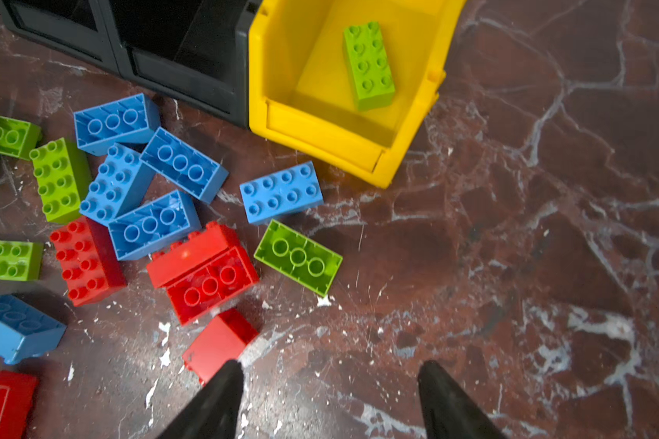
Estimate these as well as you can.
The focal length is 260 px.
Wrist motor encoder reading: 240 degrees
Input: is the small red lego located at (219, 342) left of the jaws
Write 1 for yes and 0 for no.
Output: 1
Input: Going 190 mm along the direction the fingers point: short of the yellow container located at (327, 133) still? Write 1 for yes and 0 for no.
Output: 0
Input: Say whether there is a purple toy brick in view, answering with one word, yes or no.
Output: No
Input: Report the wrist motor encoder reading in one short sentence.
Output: The wrist motor encoder reads 240 degrees.
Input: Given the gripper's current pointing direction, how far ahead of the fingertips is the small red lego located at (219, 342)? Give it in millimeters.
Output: Around 73 mm
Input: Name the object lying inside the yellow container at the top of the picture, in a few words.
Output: A green toy brick
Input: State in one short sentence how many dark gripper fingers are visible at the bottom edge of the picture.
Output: Two dark gripper fingers are visible.
